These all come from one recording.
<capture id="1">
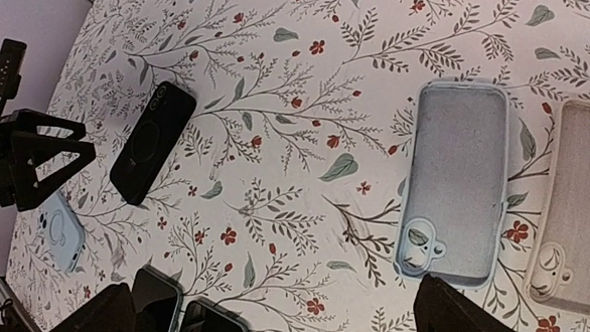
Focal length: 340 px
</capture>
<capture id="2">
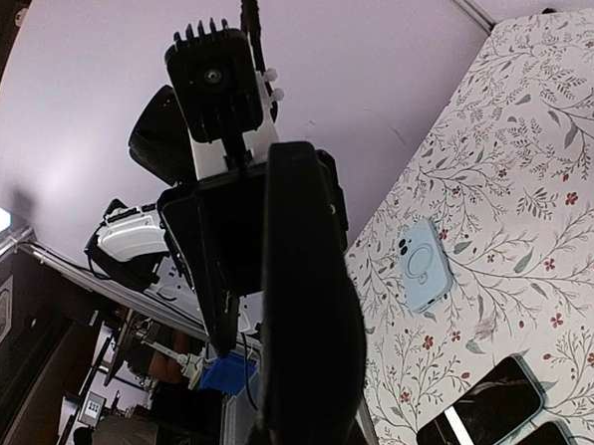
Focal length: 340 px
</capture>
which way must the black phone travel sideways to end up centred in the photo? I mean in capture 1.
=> Right
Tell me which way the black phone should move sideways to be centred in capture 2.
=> Left
